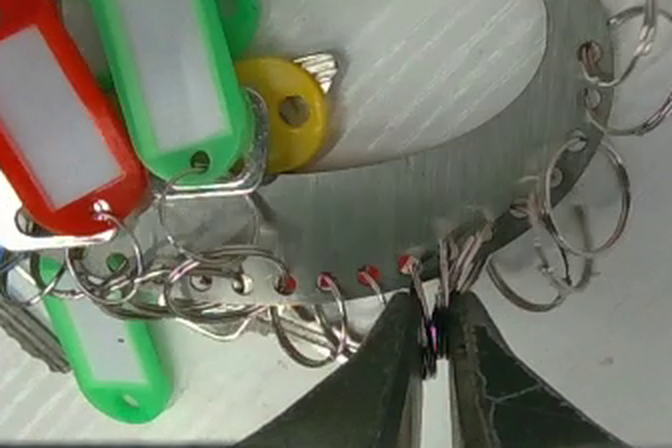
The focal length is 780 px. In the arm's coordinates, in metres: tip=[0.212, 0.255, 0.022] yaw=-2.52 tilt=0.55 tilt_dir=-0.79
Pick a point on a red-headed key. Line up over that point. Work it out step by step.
Red-headed key: pixel (3, 51)
Where the gripper would land: (436, 306)
Gap right in the picture: about -0.074 m
Gap up in the picture: about 0.048 m
Picture right, in the arm's axes = (cos(yaw), sin(yaw)) = (cos(-2.52), sin(-2.52)) = (-0.813, -0.582)
Picture up, in the arm's axes = (-sin(yaw), cos(yaw)) = (0.582, -0.813)
Move = gap right * picture right + gap up * picture up = -0.074 * (-0.813, -0.582) + 0.048 * (0.582, -0.813) = (0.088, 0.004) m
Target = tip + move = (0.212, 0.255) + (0.088, 0.004) = (0.300, 0.259) m
Length of the move = sqrt(0.088^2 + 0.004^2) = 0.088 m
Lined up before the move (within 0.02 m)? 0.088 >= 0.02, so no
